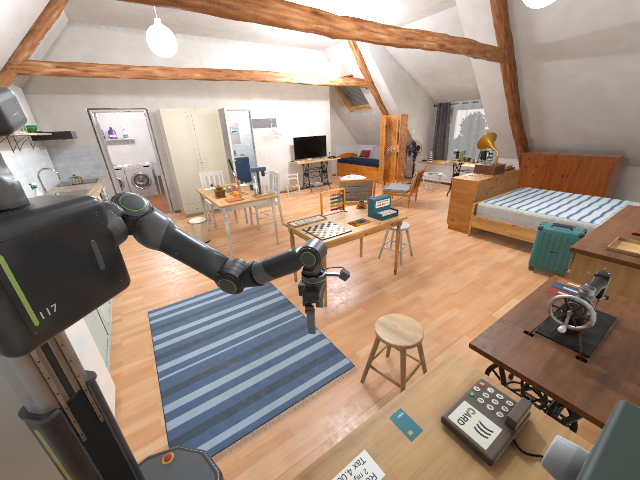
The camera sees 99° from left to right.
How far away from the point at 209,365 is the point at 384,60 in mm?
6751

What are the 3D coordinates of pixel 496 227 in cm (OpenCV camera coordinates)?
(237.4, -16.8, 368.3)

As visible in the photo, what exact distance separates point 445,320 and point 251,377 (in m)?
1.665

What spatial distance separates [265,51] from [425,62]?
3.494 meters

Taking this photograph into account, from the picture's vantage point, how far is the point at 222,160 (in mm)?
5553

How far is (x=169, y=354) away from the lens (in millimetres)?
2159

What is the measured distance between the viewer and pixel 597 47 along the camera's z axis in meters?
3.520

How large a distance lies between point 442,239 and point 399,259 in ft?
3.168

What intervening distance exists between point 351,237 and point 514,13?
4.063m

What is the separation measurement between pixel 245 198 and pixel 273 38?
3999 mm

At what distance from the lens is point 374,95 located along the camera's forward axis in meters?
6.619

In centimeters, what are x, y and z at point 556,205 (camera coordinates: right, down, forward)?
(305.3, -44.5, 353.4)

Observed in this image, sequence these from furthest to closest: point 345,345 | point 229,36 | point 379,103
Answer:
1. point 379,103
2. point 229,36
3. point 345,345

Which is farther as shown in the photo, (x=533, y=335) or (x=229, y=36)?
(x=229, y=36)

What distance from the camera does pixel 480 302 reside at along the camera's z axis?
8.526 ft

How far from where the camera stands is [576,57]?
147.16 inches

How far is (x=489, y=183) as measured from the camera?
3.984 m

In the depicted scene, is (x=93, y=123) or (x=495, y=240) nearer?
(x=495, y=240)

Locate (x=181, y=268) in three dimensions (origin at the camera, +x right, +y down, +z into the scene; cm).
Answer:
(-177.8, 36.6, 351.4)

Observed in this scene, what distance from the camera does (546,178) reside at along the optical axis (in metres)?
5.039

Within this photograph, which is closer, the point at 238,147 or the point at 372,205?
the point at 372,205

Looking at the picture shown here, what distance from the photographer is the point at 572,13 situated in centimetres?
339.6

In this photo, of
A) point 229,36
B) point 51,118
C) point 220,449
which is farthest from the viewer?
point 229,36
